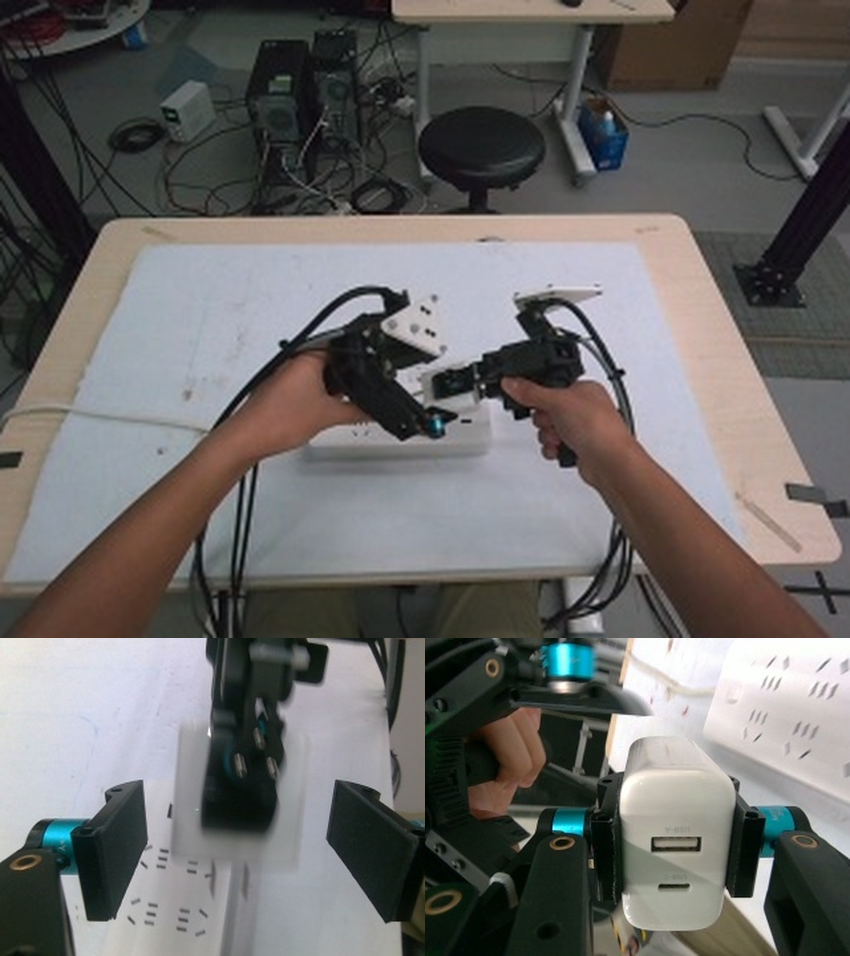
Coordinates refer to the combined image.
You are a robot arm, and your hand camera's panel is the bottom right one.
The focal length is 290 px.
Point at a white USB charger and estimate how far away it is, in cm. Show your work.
Position in the image: (675, 802)
Edge pixels: (622, 833), (731, 833)
Apparent span = 731 − 622 = 109 px
Physical span ≈ 3.2 cm
Depth = focal length × physical span / apparent span = 290 × 3.2 / 109 = 8.5 cm
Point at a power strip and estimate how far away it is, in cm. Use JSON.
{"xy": [823, 718], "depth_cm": 17.4}
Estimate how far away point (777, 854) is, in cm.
7.5
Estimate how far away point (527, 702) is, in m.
0.106
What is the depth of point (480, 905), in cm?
5.9
